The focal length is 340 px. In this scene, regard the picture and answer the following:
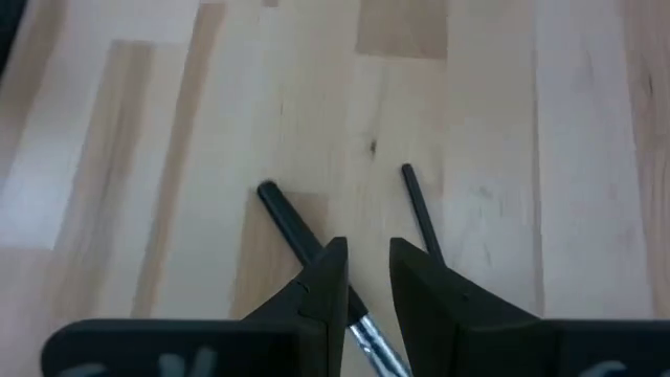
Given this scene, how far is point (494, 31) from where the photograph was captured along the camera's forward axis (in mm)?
168

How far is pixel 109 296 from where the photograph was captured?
14.9 centimetres

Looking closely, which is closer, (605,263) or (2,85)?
(605,263)

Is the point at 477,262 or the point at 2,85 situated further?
the point at 2,85

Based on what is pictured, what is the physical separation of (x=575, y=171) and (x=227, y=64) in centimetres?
17.2

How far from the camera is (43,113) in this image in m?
0.170

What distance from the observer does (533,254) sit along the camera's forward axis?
144 millimetres

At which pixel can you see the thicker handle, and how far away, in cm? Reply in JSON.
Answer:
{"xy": [305, 240], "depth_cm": 14.3}

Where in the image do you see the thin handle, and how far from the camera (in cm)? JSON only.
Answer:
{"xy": [421, 221], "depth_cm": 14.8}

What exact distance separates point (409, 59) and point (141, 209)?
14.7cm

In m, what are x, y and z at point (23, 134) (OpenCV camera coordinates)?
(-0.157, -0.028, 0.168)

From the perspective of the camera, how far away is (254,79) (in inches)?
6.63

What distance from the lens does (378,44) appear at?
6.66 inches

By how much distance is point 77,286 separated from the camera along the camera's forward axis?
151 mm

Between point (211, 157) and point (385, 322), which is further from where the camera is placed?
point (211, 157)

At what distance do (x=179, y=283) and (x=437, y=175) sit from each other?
124 mm

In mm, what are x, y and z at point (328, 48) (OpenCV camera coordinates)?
(-4, -71, 170)

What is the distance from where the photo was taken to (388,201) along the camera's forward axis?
0.499 ft

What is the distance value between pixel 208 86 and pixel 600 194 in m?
0.189
